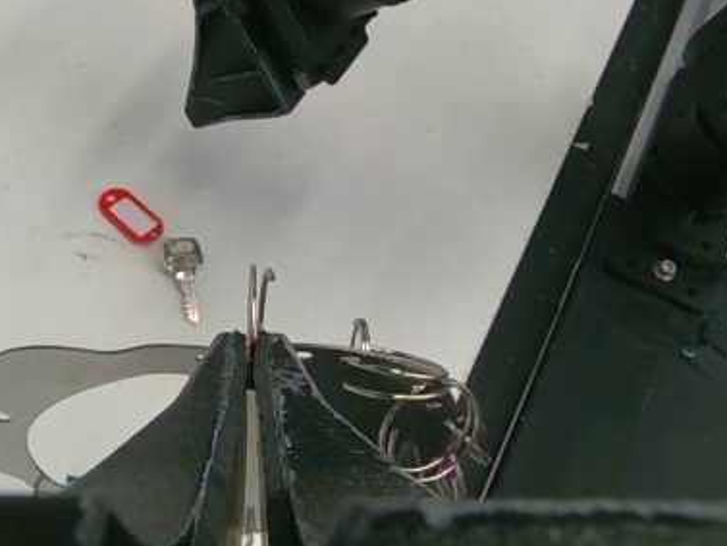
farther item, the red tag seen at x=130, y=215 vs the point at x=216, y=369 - the red tag seen at x=130, y=215
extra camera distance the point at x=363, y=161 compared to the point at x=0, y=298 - 9.1 centimeters
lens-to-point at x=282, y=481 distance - 8.3 centimeters
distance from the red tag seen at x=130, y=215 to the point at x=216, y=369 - 40.8 centimeters
